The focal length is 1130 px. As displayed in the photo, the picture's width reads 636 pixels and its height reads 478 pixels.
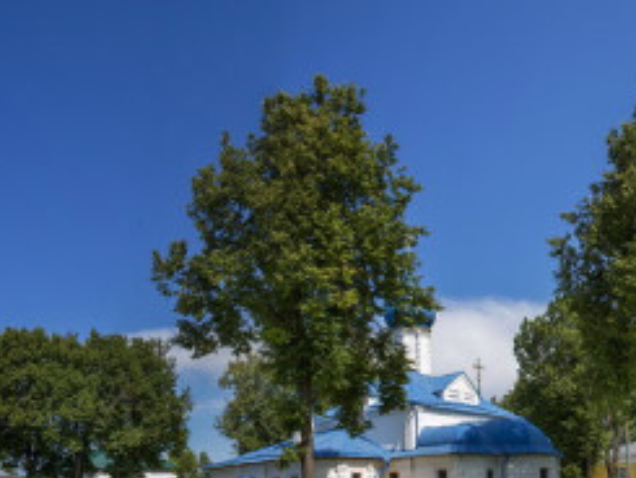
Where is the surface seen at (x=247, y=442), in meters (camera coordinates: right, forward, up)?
(-3.90, 62.33, -11.26)

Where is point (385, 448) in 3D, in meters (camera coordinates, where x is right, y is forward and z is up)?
(2.78, 48.01, -8.78)

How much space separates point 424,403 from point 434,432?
151 centimetres

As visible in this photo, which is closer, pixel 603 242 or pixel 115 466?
pixel 603 242

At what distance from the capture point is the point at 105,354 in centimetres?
5206

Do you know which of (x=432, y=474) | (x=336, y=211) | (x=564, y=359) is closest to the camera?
(x=336, y=211)

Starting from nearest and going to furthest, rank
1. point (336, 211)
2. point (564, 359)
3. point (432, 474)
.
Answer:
point (336, 211) < point (432, 474) < point (564, 359)

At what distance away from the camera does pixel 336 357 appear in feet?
101

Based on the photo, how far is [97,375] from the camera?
5091 centimetres

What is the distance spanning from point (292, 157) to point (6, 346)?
79.4 feet

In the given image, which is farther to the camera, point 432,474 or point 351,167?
point 432,474

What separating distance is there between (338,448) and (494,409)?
8155mm

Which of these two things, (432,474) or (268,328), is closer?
(268,328)

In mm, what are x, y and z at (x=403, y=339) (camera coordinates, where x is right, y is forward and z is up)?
(3814, 52013, -4541)

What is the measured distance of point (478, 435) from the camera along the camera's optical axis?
149 ft

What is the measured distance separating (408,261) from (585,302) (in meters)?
7.08

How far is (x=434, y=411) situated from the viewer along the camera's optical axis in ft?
158

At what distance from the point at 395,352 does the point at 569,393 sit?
24.5m

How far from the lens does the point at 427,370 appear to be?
5288 centimetres

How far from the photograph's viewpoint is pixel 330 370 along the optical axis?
31.1m

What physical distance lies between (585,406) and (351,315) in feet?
88.0

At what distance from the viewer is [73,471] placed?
2065 inches

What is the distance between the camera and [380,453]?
1844 inches
